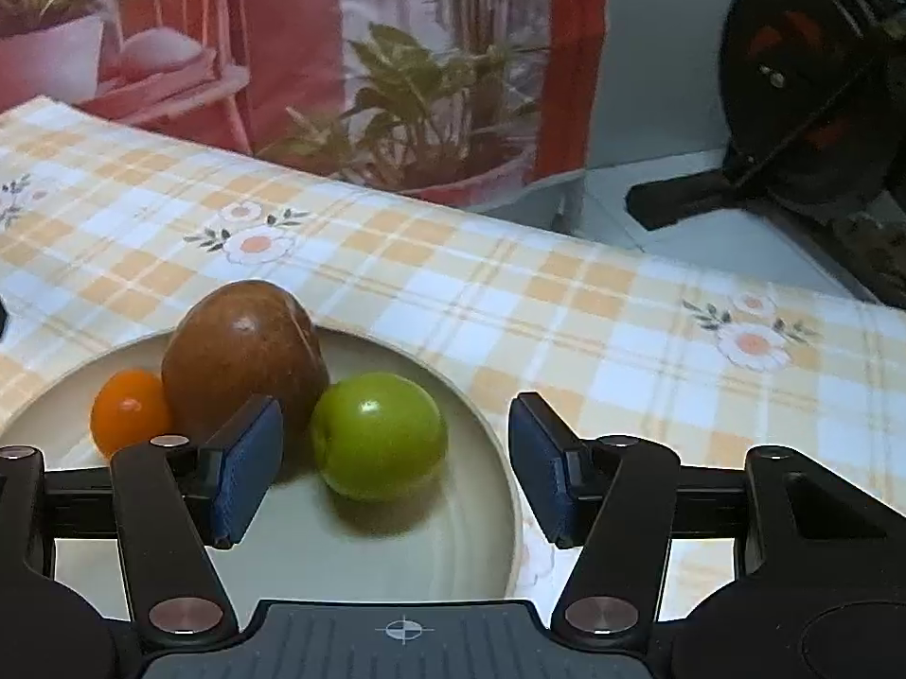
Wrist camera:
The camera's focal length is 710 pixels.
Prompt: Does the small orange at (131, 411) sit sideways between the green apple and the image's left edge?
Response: yes

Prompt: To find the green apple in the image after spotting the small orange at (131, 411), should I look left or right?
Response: right

